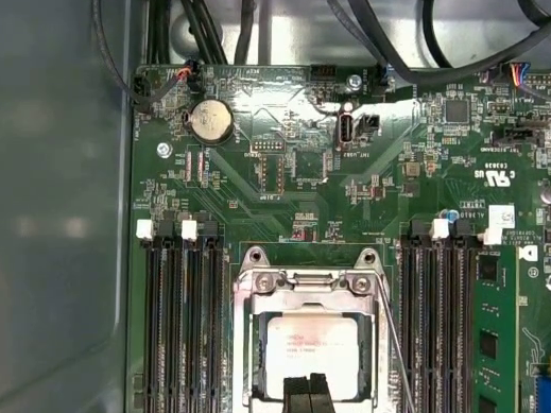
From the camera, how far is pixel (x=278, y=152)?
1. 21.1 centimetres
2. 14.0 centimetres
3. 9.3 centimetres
1
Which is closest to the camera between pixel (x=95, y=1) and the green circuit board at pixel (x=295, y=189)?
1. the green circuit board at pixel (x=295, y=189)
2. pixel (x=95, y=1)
2
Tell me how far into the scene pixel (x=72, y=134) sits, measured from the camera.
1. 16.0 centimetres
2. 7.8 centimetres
1
